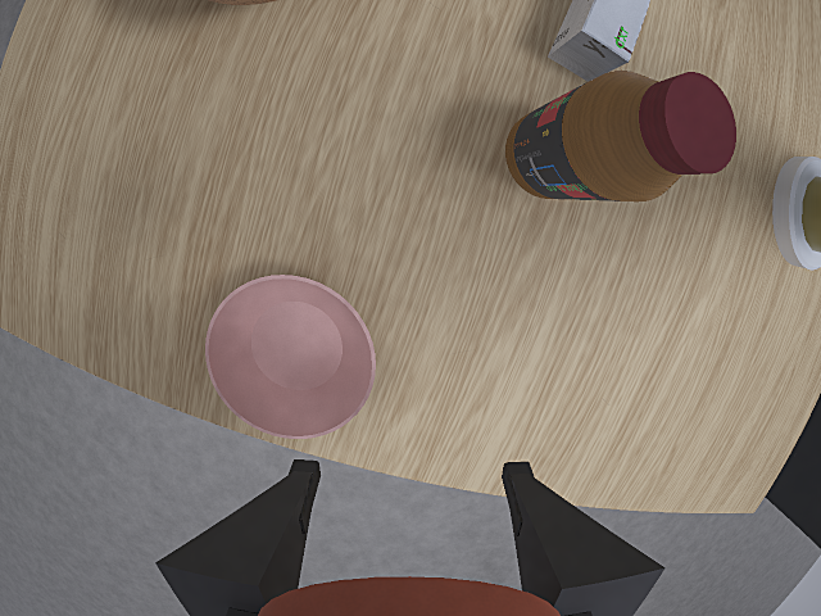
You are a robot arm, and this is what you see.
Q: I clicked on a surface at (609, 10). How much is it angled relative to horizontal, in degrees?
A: 0
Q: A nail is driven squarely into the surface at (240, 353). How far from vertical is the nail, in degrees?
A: 49
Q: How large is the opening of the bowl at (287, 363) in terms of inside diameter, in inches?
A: 3.3
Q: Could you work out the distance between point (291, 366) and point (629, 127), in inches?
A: 7.7
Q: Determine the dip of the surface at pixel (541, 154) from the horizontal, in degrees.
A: 90
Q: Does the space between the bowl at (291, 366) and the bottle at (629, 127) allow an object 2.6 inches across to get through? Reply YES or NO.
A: YES
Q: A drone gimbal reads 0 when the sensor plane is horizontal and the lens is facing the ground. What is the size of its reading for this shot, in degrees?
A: 15
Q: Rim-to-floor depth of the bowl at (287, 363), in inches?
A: 0.9
